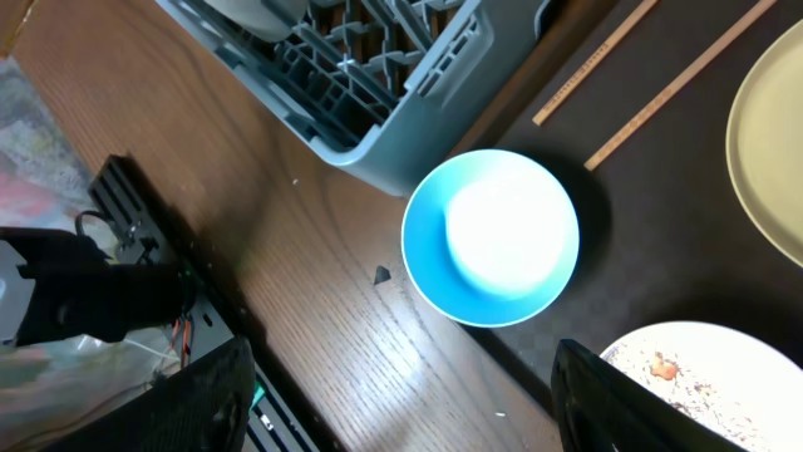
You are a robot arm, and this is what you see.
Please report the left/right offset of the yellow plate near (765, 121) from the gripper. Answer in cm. 23 to the right
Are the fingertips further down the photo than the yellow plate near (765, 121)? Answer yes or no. Yes.
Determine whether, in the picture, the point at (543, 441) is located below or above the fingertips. Below.
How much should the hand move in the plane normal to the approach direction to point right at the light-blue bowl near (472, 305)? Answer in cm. 5 to the right and 11 down
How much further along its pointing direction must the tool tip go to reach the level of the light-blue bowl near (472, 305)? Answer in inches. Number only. 7
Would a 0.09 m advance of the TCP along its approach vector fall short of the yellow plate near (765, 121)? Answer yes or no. Yes.
